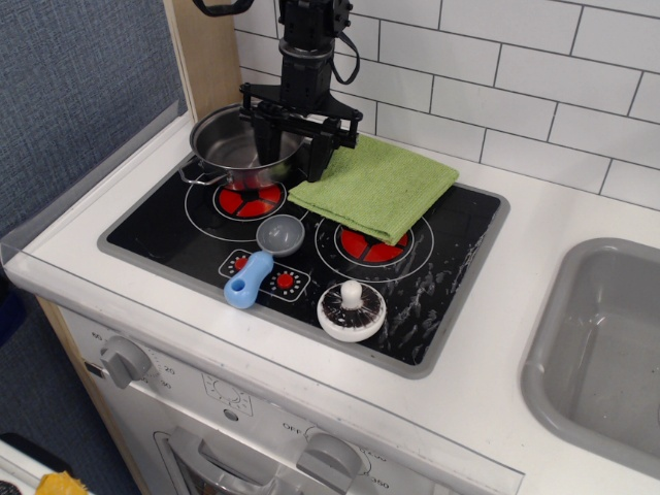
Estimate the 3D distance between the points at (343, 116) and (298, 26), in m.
0.075
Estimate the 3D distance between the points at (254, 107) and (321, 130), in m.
0.062
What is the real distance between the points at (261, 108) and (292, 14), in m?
0.085
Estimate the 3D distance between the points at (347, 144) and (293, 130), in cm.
4.6
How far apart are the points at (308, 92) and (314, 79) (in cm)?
1.1
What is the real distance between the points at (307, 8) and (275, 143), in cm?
12.7
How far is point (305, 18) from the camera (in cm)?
44.7
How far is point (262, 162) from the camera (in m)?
0.531
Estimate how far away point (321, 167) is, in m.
0.514
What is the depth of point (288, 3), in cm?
44.5
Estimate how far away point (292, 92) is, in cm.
48.5
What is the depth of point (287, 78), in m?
0.479
